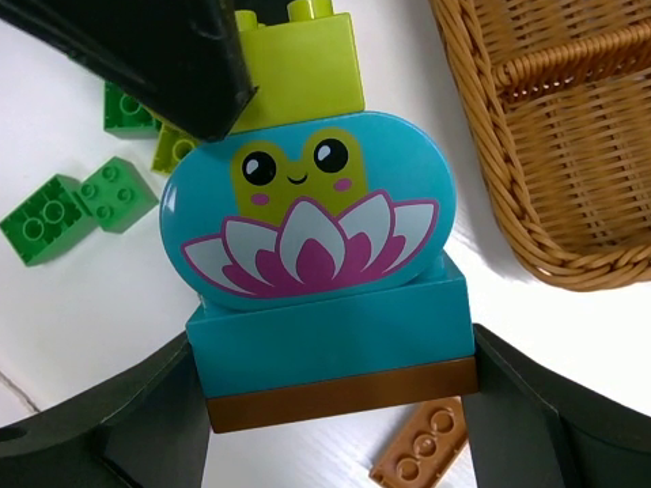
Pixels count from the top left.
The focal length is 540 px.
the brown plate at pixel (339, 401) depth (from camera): 12.3 centimetres.
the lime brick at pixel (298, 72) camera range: 10.6 centimetres.
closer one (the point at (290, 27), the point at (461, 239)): The point at (290, 27).
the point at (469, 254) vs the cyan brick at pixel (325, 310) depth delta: 17.7 centimetres.
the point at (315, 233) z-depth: 11.3 centimetres.
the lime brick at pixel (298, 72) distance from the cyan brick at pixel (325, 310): 5.0 centimetres.
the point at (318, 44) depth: 10.5 centimetres.
